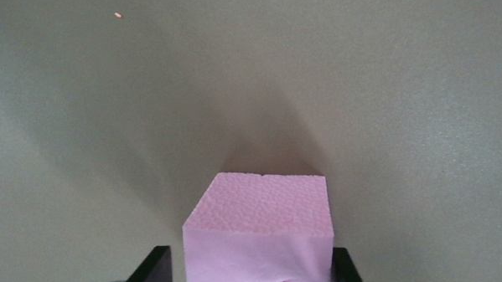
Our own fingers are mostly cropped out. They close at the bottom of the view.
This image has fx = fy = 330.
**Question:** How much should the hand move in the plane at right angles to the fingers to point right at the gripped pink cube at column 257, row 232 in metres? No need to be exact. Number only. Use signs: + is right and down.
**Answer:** (0.01, -0.03)

